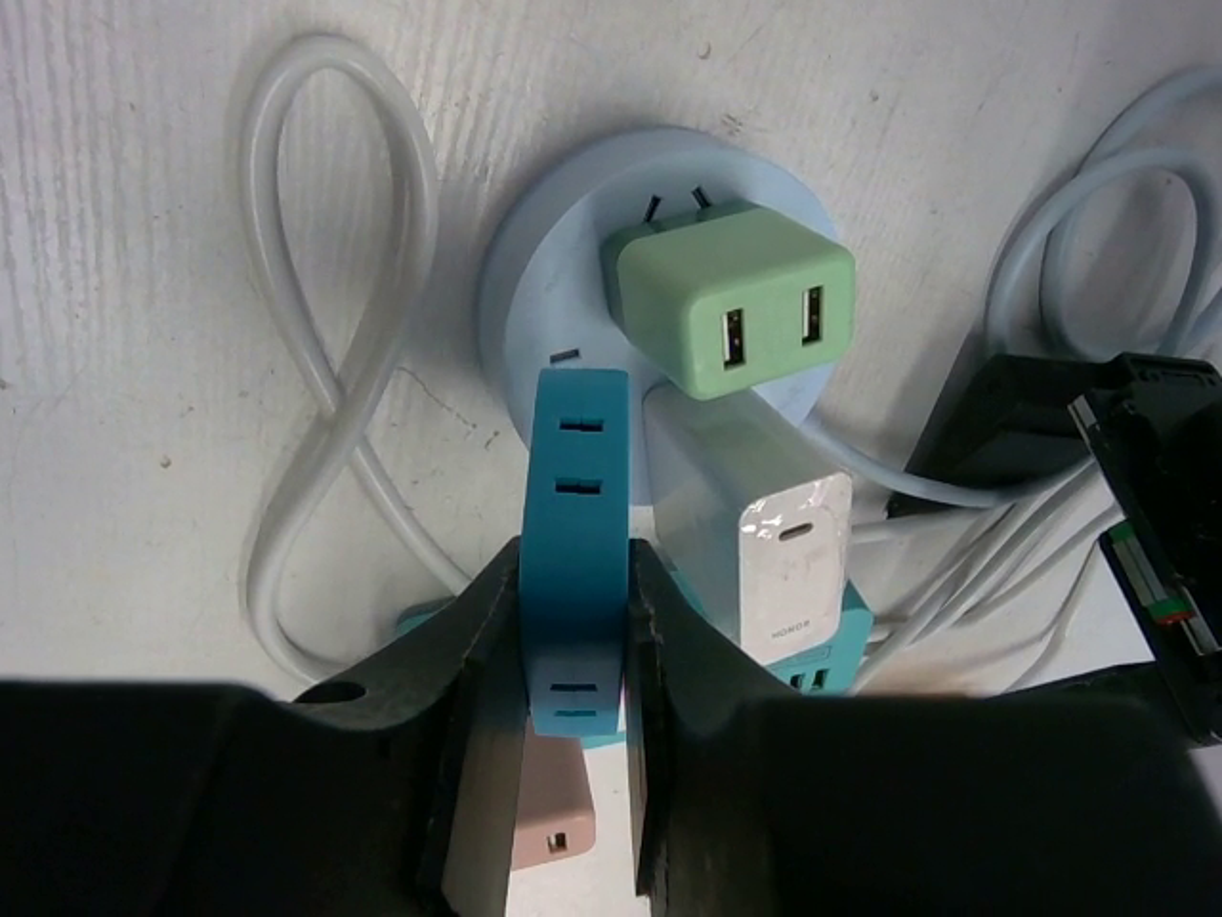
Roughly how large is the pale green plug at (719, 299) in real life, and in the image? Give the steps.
Physical size: about 5.1 cm
Opposite edges: (620, 325), (853, 266)
Apparent size = sqrt((853 - 620)^2 + (325 - 266)^2) = 240 px
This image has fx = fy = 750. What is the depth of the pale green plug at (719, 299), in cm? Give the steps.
Depth = focal length * physical size / apparent size = 750 * 5.1 / 240 = 15.9 cm
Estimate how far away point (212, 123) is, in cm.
16.2
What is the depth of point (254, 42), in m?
0.157
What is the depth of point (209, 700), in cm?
3.3
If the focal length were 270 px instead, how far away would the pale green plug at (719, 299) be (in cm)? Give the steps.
Depth = focal length * physical size / apparent size = 270 * 5.1 / 240 = 5.7 cm
